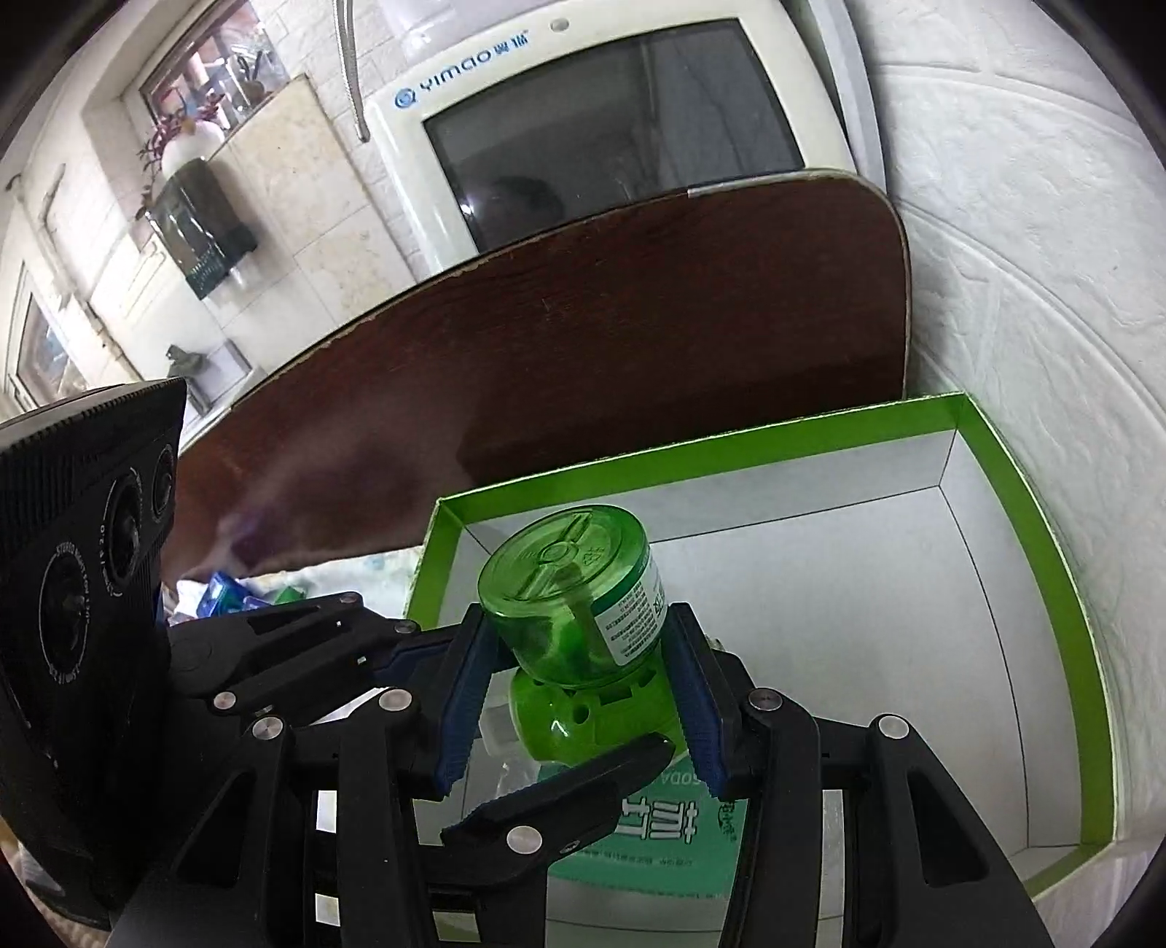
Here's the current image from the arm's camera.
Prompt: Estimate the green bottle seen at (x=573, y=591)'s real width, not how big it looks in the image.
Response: Around 0.040 metres

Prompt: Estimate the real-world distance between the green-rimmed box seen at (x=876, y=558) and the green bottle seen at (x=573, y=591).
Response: Around 0.171 metres

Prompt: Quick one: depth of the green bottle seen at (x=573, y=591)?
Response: Around 0.098 metres

